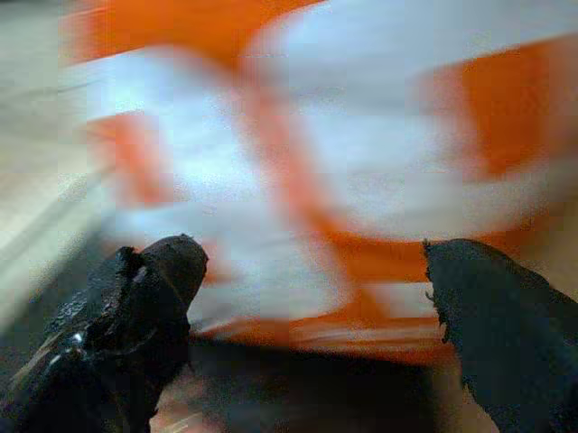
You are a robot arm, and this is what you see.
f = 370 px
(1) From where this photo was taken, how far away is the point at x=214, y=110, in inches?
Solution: roughly 7.4 inches
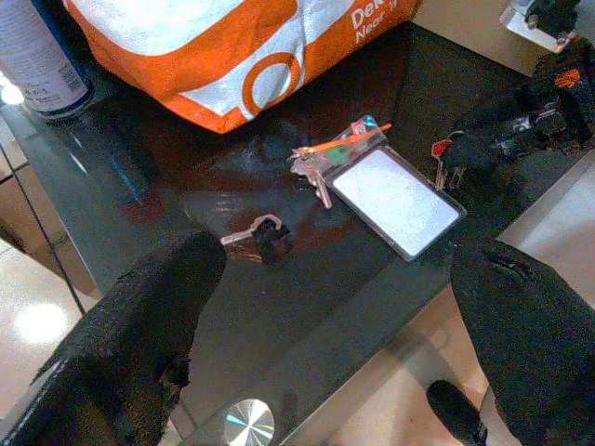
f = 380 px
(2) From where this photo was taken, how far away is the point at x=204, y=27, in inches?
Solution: roughly 10.3 inches
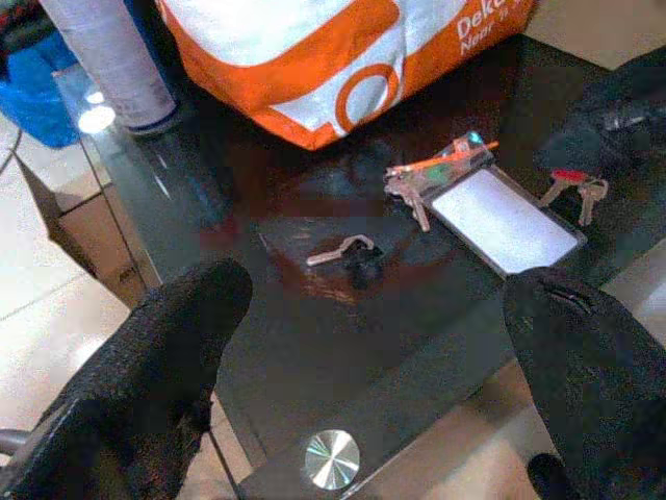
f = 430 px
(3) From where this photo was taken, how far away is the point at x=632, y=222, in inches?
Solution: roughly 10.7 inches
